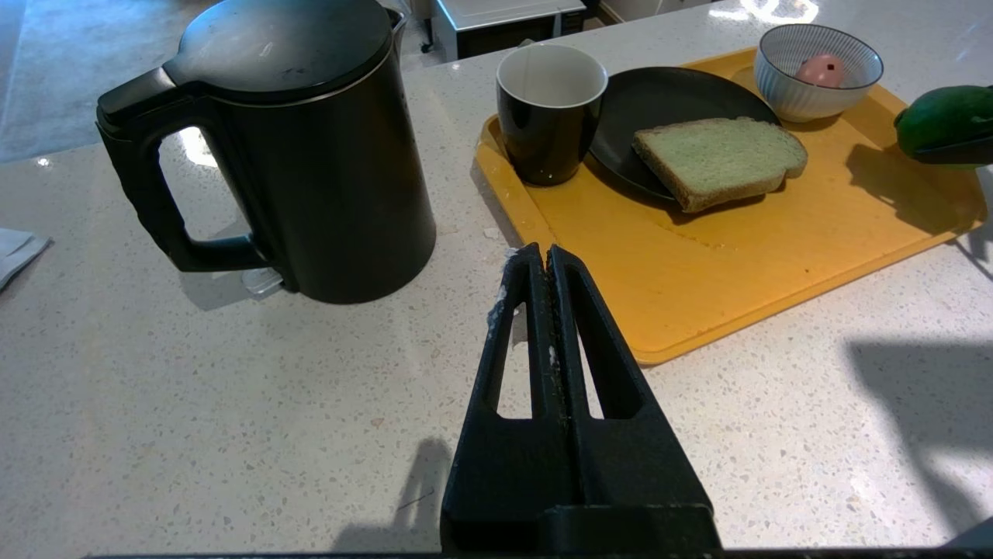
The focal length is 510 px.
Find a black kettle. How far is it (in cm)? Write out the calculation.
Pixel: (311, 156)
Endpoints: (119, 178), (413, 132)
Apparent size = √((413 - 119)² + (178 - 132)²) = 298 px
Actual size ≈ 16.8 cm
Distance from the camera = focal length · actual size / apparent size = 510 · 16.8 / 298 = 28.8 cm
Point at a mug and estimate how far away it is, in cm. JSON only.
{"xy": [550, 109], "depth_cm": 38.6}
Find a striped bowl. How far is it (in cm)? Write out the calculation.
Pixel: (802, 101)
Endpoints: (755, 72), (882, 72)
Apparent size = 882 - 755 = 127 px
Actual size ≈ 11.8 cm
Distance from the camera = focal length · actual size / apparent size = 510 · 11.8 / 127 = 47.4 cm
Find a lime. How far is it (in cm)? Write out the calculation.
Pixel: (942, 125)
Endpoints: (937, 88), (952, 143)
Apparent size = √((952 - 937)² + (143 - 88)²) = 57 px
Actual size ≈ 5.0 cm
Distance from the camera = focal length · actual size / apparent size = 510 · 5.0 / 57 = 44.7 cm
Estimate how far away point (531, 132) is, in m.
0.412
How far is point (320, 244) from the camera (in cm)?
34.3
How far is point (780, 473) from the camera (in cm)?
33.0
